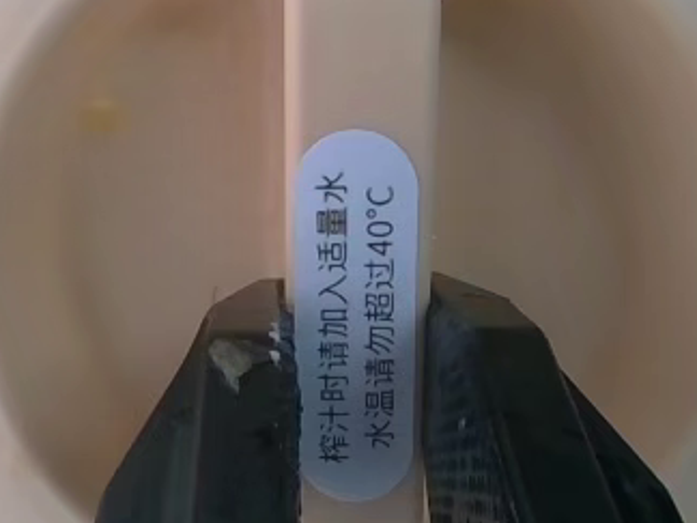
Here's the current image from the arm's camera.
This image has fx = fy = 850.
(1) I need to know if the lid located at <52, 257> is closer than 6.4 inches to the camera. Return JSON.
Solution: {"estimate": true}
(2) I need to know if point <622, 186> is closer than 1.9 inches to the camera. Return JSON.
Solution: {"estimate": false}
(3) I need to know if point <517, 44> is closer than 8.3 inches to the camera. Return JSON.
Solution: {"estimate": true}
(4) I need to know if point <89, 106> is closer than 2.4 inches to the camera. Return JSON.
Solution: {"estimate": false}
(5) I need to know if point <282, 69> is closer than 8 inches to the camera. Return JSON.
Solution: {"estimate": true}
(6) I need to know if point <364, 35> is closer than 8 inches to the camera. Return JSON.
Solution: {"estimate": true}
